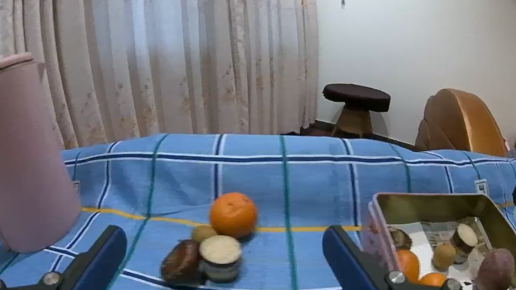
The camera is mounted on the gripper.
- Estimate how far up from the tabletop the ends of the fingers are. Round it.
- I'd estimate 0.08 metres.
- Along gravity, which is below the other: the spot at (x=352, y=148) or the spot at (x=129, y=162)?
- It's the spot at (x=129, y=162).
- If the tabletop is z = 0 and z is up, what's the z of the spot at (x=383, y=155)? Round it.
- It's 0.06 metres up.
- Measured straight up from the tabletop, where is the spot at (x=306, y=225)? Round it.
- It's 0.00 metres up.
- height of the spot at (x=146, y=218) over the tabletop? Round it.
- Its height is 0.00 metres.
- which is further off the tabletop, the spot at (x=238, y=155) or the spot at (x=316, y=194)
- It's the spot at (x=238, y=155).
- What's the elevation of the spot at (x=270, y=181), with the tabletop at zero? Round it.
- It's 0.03 metres up.
